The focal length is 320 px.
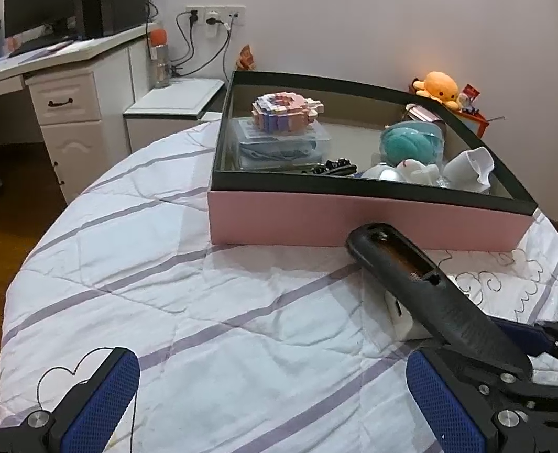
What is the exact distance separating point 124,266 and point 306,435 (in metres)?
0.157

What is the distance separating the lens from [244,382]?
15.4 cm

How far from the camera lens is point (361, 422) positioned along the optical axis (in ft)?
0.466

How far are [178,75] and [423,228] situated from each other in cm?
140.6

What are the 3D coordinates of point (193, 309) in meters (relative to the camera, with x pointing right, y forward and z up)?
(-0.051, 0.184, -0.049)

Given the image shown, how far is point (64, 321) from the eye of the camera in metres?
0.162

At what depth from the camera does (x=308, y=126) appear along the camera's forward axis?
301 millimetres

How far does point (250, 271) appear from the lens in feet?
0.693

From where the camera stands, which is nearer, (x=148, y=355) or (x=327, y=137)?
(x=148, y=355)

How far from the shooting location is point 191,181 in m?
0.280

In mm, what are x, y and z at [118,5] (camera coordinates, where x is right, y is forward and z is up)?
(-576, 879, 839)

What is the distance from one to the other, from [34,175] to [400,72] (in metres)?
1.959

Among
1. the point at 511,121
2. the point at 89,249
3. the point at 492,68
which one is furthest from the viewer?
the point at 511,121

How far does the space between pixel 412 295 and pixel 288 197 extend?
98 mm

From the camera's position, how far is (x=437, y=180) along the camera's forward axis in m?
0.239

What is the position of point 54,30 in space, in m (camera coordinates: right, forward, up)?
(-1.023, 1.025, 0.953)

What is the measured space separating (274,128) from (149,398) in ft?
0.758

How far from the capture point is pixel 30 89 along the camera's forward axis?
80.7cm

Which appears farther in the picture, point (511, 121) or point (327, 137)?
point (511, 121)

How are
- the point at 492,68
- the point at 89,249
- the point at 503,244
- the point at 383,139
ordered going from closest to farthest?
the point at 89,249 → the point at 503,244 → the point at 383,139 → the point at 492,68

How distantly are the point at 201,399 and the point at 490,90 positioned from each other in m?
1.644

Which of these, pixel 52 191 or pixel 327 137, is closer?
pixel 327 137

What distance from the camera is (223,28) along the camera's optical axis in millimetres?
1166
